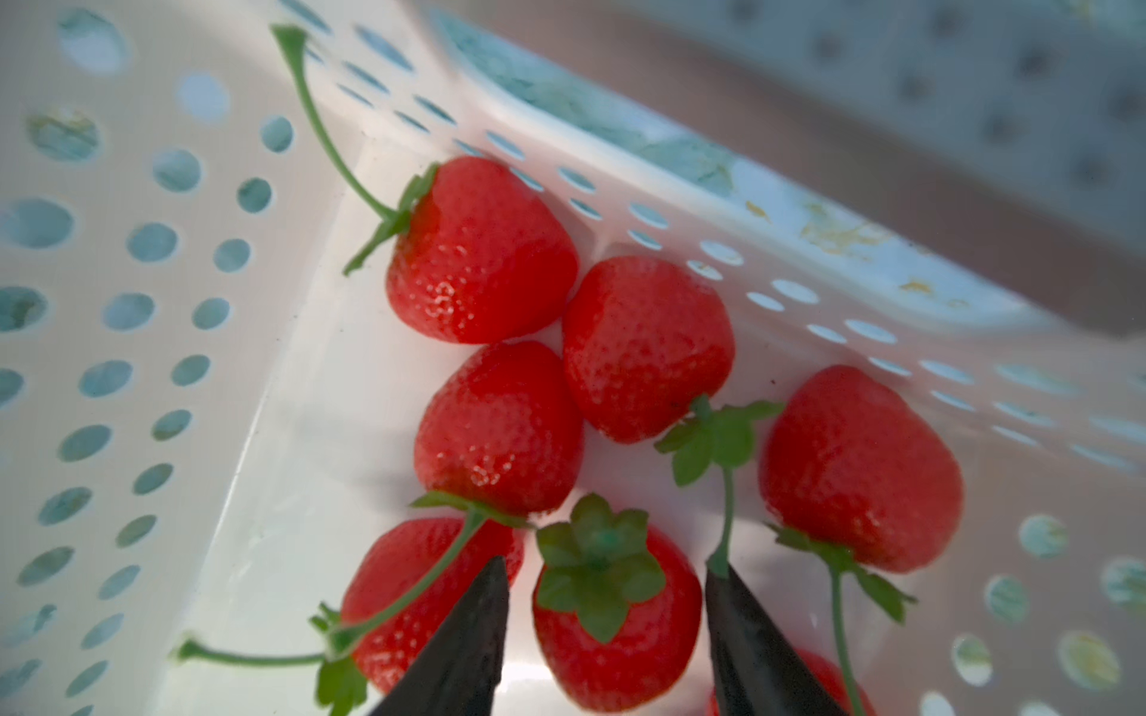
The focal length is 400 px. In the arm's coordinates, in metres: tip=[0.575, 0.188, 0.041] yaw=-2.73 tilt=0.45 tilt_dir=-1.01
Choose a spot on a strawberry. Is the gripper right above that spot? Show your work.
Strawberry: pixel (621, 644)
Going straight down, the gripper lands at: (597, 578)
Gap right in the image ~ 0.007 m
Gap up in the image ~ -0.005 m
Image right, in the arm's axes = (cos(yaw), sin(yaw)) = (cos(-2.73), sin(-2.73)) = (-0.916, -0.400)
Image up, in the arm's axes = (-sin(yaw), cos(yaw)) = (0.400, -0.916)
Move = gap right * image right + gap up * image up = 0.007 * (-0.916, -0.400) + (-0.005) * (0.400, -0.916) = (-0.008, 0.002) m
Target = tip + move = (0.575, 0.188) + (-0.008, 0.002) = (0.567, 0.190) m
Length of the move = sqrt((-0.008)**2 + 0.002**2) = 0.008 m
Lined up (within 0.02 m)? 0.008 < 0.02, so yes
